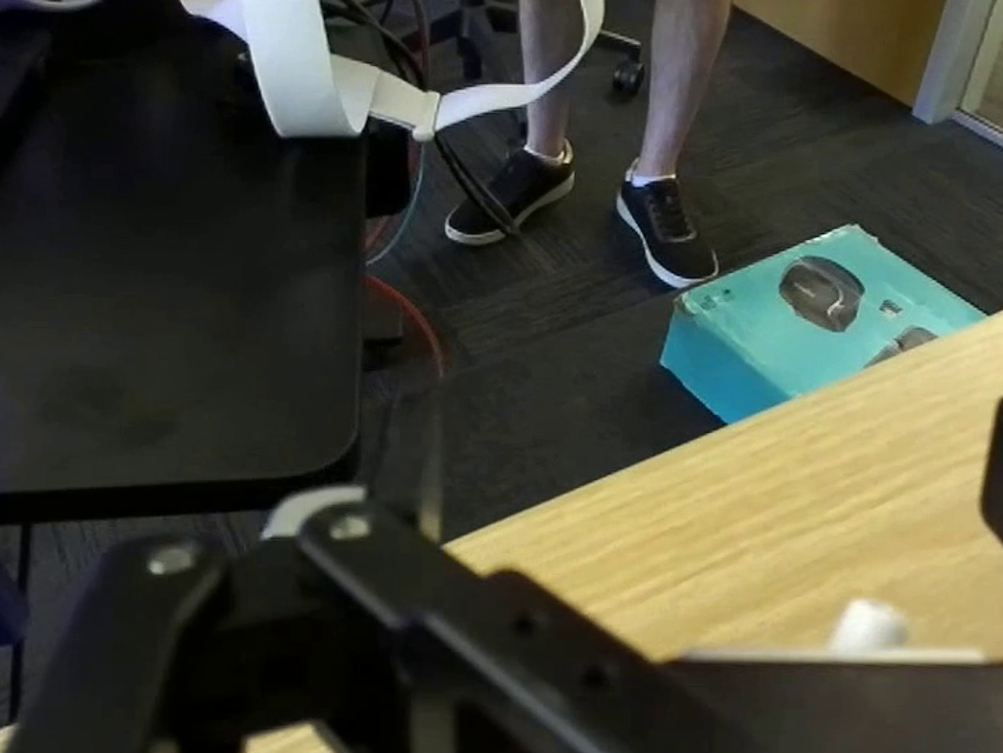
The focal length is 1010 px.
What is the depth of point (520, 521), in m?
0.31
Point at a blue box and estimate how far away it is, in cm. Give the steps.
Location: (823, 310)
Endpoints: (672, 373), (918, 271)
Size in the image = √((918 − 672)² + (373 − 271)²) = 266 px
Real size ≈ 17.7 cm
Depth = focal length × real size / size in the image = 1010 × 17.7 / 266 = 67.2 cm
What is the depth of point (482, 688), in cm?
8.7
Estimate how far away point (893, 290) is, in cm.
65.6
